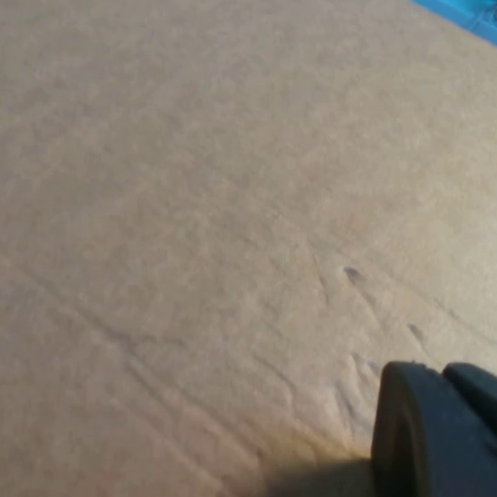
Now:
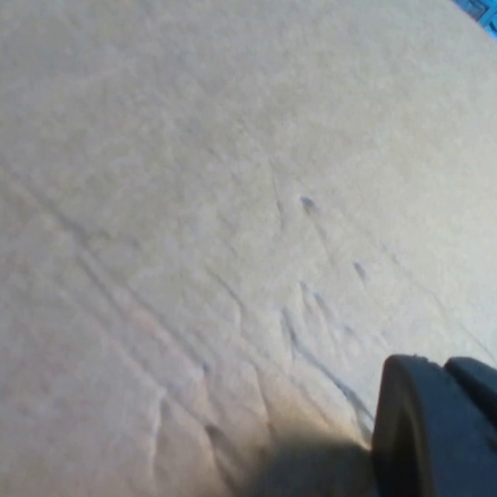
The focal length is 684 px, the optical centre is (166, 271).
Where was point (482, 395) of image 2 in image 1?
on the gripper
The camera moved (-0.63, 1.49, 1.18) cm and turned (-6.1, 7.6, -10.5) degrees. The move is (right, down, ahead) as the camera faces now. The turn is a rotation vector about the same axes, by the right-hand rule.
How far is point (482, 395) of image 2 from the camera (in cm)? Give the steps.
Same point in image 1: it moves with the camera, so can't triangulate
Depth by eye: about 9.8 cm
